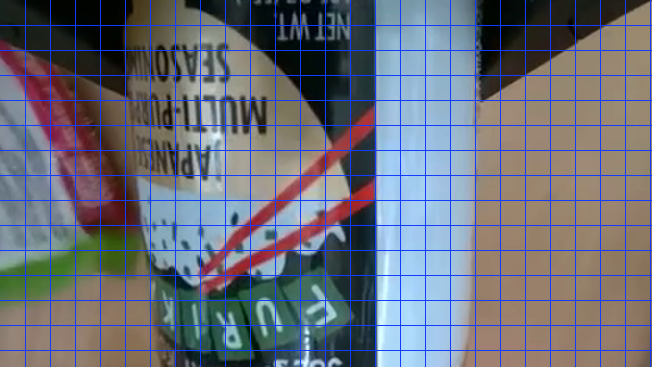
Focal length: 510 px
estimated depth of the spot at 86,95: 0.14 meters
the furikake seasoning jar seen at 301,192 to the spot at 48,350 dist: 0.13 meters
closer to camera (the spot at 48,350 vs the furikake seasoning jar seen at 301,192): The furikake seasoning jar seen at 301,192
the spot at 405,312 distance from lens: 0.07 meters
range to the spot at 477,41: 0.07 meters
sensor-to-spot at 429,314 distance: 0.07 meters
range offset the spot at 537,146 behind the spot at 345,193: 0.07 meters
